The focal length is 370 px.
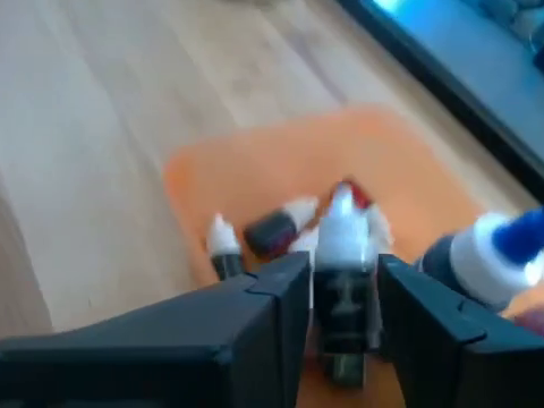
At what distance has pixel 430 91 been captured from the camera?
1.061 feet

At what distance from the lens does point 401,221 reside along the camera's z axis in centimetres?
23.3

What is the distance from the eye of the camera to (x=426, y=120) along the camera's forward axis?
11.90 inches

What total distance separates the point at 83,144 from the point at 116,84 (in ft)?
0.185

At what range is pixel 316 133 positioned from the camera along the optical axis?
270 mm

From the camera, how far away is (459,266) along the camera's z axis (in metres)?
0.121

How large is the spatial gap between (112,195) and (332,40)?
24.7cm

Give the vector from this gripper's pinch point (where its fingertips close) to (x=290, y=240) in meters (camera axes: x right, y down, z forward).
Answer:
(-0.012, 0.000, 0.089)

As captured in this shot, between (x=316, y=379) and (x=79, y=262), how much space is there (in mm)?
127

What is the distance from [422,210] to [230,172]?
0.429 ft

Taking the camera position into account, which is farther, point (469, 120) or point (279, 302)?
point (469, 120)

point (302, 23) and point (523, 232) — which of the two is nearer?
point (523, 232)

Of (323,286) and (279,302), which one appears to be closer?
(279,302)

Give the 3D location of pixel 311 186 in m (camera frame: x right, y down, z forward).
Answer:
(0.026, -0.011, 0.240)

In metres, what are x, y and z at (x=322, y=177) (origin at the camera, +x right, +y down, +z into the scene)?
(0.035, -0.018, 0.247)

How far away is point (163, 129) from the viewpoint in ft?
0.807

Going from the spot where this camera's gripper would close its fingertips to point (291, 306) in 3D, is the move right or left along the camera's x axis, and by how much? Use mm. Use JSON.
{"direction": "left", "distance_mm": 18}

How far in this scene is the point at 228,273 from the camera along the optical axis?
17.5 cm

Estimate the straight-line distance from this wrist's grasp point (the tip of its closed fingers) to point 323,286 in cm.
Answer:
0.9

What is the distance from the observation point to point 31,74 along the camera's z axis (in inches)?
9.97

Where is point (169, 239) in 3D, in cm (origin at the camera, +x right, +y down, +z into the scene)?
(-5.4, 1.9, 20.3)

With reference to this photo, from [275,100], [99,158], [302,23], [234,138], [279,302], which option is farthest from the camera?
[302,23]

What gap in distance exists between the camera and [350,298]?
4.22 inches

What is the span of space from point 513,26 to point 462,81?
286.3 cm

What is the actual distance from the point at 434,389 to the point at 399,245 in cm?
16.4

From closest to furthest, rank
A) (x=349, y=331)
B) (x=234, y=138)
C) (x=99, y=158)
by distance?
(x=349, y=331) → (x=99, y=158) → (x=234, y=138)

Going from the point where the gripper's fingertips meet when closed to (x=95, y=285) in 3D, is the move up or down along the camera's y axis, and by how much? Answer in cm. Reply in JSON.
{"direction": "down", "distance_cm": 1.9}
